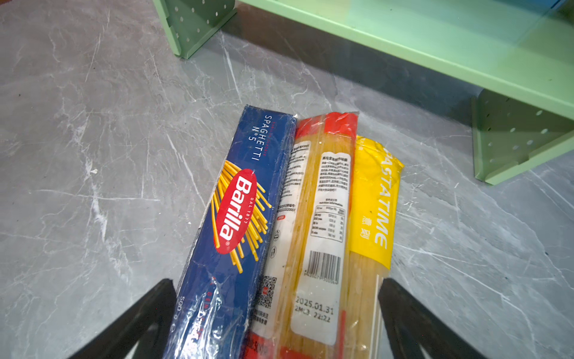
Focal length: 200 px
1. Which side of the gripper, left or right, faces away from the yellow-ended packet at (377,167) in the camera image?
left
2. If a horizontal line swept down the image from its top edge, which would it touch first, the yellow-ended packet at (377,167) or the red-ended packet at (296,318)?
the yellow-ended packet
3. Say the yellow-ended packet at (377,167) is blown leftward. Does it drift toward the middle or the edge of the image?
the middle
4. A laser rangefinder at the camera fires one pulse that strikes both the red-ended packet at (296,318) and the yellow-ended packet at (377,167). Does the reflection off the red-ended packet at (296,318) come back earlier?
yes
